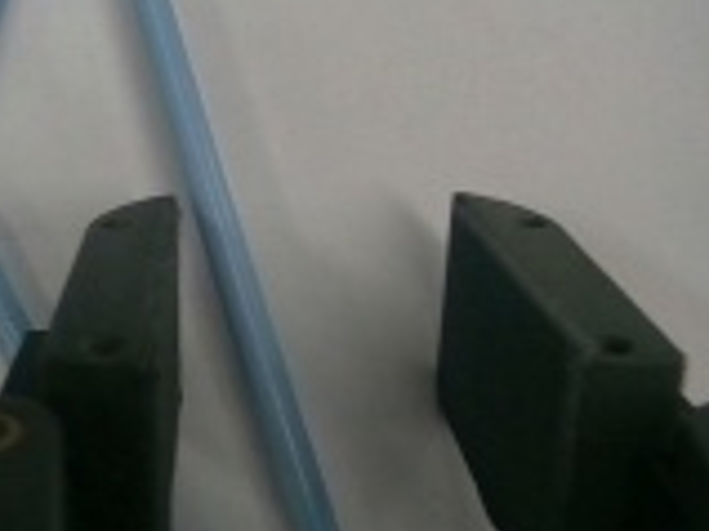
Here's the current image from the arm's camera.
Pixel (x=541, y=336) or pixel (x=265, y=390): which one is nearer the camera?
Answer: pixel (x=541, y=336)
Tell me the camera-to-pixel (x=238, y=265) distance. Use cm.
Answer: 11.1
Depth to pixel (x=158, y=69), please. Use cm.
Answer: 11.4
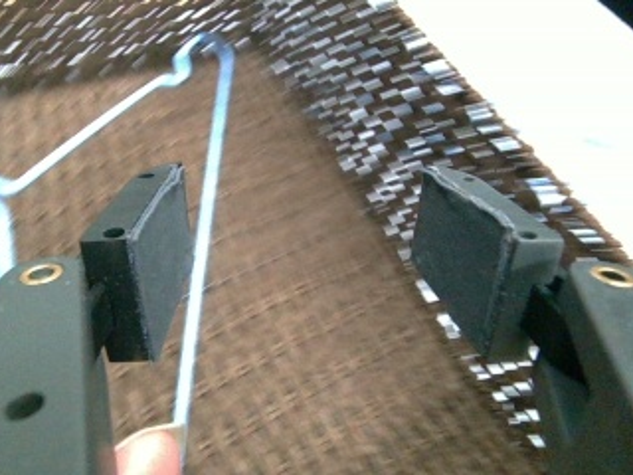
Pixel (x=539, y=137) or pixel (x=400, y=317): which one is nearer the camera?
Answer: pixel (x=400, y=317)
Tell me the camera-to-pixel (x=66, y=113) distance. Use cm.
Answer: 26.3
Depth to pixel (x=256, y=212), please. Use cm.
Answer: 27.1
